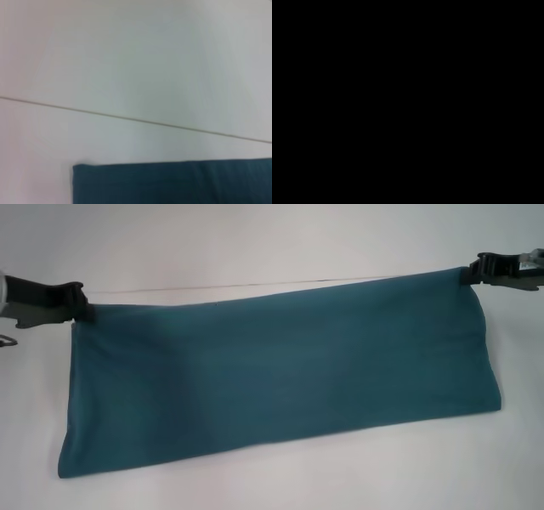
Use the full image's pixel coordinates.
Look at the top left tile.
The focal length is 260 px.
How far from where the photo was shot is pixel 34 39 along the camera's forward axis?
358mm

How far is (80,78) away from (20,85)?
7.6cm

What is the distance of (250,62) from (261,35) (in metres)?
0.159

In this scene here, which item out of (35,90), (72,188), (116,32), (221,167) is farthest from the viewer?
(116,32)

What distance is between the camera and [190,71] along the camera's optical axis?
1.537 feet

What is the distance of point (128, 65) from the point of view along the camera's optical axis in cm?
40.9

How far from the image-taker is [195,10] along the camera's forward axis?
613 mm

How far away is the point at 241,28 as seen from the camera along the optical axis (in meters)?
0.658

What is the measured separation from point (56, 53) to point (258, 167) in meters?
0.343

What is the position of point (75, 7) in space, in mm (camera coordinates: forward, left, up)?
(434, 96, 159)

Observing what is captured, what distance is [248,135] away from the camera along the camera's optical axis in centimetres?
43.2

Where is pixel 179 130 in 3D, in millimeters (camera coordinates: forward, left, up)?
(374, -67, -39)

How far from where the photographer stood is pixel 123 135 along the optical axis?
12.97 inches

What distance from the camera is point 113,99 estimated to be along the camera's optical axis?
357 mm

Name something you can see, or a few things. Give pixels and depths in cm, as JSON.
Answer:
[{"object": "shirt", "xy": [170, 183], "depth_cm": 31.7}]

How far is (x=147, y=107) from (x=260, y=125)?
0.223 metres

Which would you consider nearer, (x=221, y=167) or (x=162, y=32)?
(x=221, y=167)

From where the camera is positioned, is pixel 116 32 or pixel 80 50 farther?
pixel 116 32
